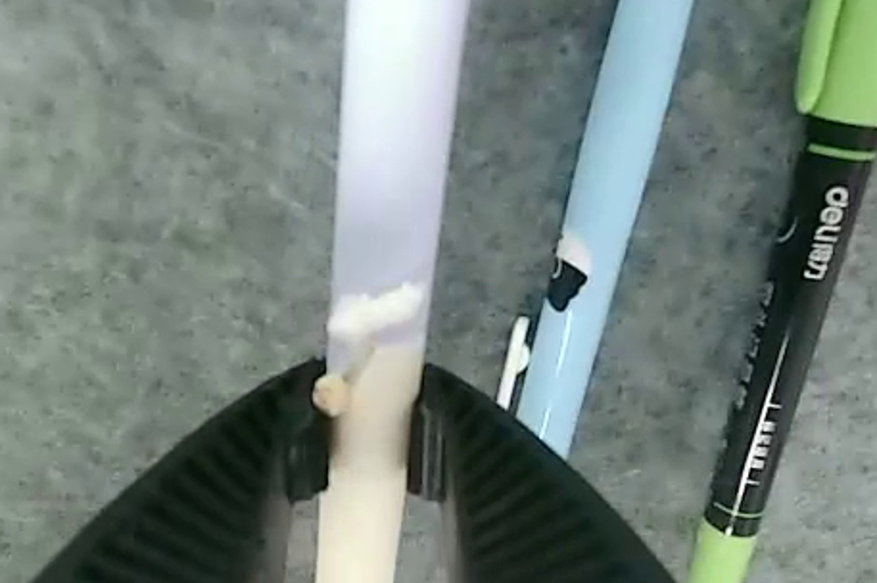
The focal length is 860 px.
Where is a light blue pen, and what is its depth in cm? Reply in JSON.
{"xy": [641, 83], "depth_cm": 13.4}
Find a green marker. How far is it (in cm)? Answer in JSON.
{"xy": [833, 162], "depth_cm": 13.4}
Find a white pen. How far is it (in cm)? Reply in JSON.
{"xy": [407, 83], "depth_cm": 10.2}
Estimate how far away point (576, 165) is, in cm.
14.2
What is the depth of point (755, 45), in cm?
14.0
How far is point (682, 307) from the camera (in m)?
0.156
